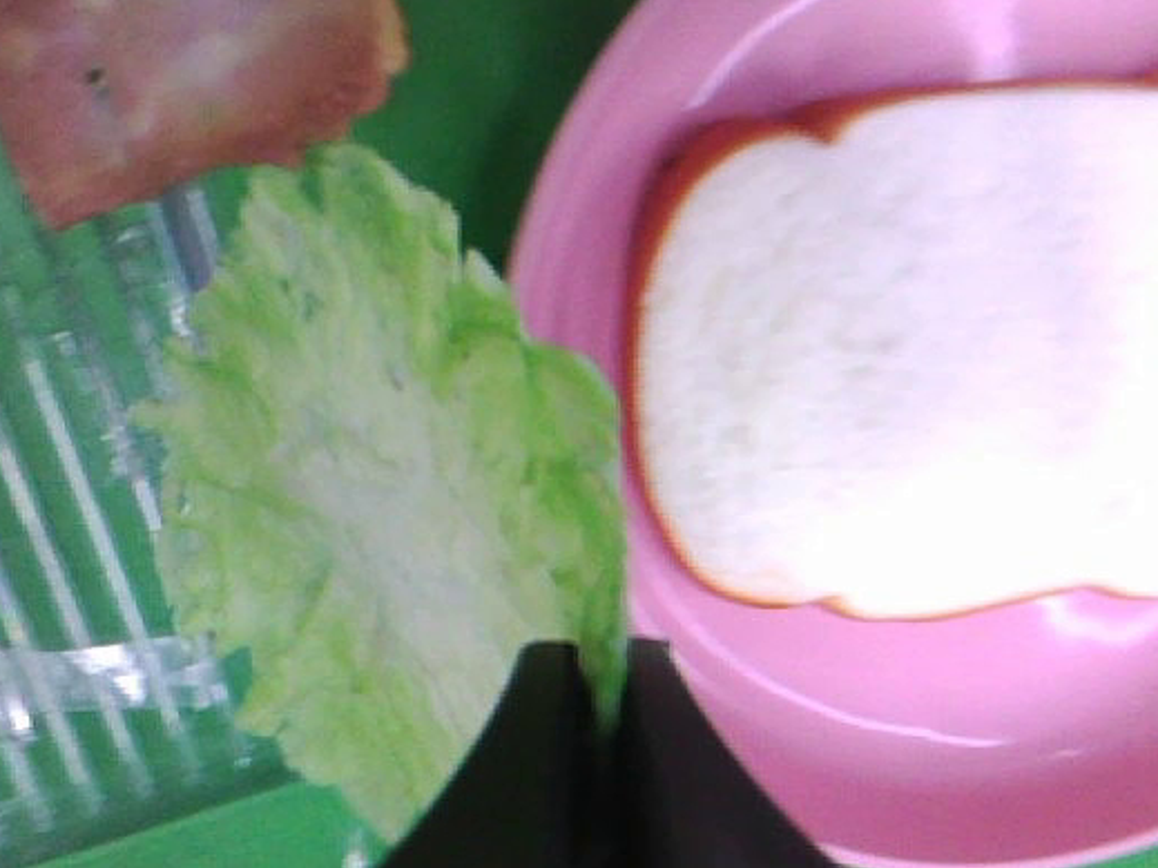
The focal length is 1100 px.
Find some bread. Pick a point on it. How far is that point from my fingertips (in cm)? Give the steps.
Where the fingertips would meet: at (586, 720), depth ≈ 12.1 cm
Bread: at (965, 340), depth ≈ 22.0 cm
Ahead = object depth − fingertip depth = 22.0 − 12.1 = 9.9 cm
Right of the fingertips ≈ 7.5 cm
Down from the fingertips ≈ -5.0 cm
Total distance = √(ahead² + right² + down²) = √(9.9² + 7.5² + (-5.0)²) = 13.4 cm
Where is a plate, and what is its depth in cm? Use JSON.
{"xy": [1074, 726], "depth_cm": 25.6}
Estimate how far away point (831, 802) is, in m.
0.251
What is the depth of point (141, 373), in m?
0.221
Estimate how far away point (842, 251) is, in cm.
21.1
